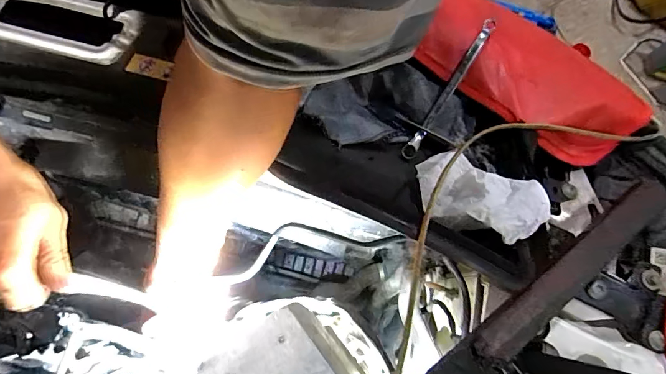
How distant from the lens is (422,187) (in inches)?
14.48

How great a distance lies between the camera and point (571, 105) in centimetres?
40.4

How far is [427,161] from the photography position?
378 millimetres

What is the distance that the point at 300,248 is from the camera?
0.705 m

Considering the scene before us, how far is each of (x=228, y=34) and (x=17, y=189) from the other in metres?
0.177

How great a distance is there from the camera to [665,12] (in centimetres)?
132.2

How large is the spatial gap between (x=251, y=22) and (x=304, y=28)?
0.029 meters

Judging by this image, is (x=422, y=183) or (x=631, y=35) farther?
(x=631, y=35)

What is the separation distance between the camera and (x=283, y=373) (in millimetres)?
301

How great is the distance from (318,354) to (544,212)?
0.235 meters

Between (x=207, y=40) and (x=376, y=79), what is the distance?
237 mm

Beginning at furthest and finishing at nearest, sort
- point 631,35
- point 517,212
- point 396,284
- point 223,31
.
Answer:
point 631,35 → point 396,284 → point 517,212 → point 223,31

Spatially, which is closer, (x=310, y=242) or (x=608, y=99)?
(x=608, y=99)

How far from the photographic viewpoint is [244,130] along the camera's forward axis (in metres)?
0.277

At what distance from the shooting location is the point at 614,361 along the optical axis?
347mm

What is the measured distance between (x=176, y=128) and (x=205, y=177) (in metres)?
0.041

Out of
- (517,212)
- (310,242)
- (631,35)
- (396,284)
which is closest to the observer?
(517,212)

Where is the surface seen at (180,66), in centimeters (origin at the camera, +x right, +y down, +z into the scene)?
(-10.6, -8.4, 27.0)

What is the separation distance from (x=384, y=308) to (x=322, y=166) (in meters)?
0.345

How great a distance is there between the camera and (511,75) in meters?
0.404

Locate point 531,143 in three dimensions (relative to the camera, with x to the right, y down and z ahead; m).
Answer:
(0.207, -0.046, 0.404)

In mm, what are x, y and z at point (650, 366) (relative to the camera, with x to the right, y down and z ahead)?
(287, 163, 352)
